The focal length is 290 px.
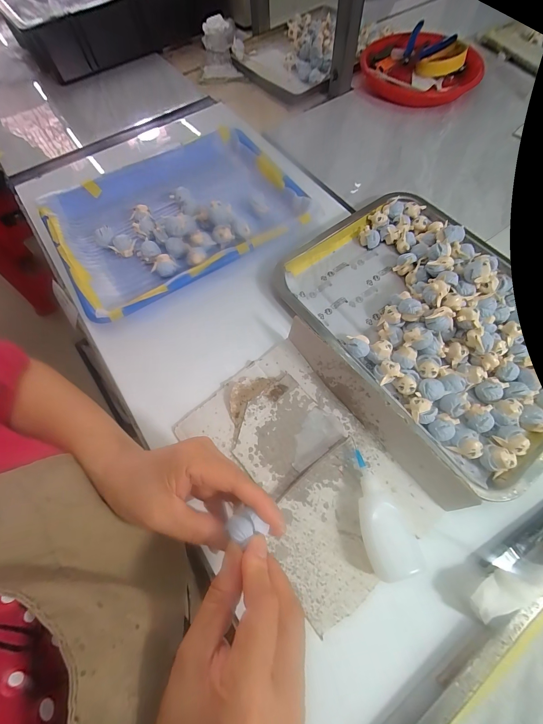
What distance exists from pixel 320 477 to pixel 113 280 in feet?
1.191

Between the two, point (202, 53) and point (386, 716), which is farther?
point (202, 53)

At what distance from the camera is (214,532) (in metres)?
0.206

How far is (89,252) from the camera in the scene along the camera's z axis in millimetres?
410

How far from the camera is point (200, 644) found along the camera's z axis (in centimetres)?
16.1

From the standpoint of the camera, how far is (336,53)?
0.535 m

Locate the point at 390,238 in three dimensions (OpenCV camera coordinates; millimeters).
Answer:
(164, -171, 401)

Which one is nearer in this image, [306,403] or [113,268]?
[306,403]

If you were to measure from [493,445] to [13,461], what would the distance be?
1.323ft

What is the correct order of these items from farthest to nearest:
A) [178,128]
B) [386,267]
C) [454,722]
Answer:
[178,128], [386,267], [454,722]

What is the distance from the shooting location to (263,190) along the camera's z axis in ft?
1.419

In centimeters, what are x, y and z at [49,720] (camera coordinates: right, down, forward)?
(-11.1, 18.0, 14.6)

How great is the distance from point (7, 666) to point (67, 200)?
1.672 feet

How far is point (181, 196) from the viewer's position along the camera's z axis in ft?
1.377

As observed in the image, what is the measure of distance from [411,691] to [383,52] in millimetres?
961

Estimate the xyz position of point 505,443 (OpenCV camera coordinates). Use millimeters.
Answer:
(227, 80, 282)

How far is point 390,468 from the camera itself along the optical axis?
290 millimetres

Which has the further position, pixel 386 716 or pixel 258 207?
pixel 258 207

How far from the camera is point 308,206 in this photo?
397 mm

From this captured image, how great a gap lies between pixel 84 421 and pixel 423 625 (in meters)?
0.349

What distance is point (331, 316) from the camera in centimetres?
36.9

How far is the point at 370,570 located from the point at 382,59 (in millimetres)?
878

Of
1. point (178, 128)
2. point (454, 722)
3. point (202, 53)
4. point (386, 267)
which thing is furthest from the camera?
point (202, 53)
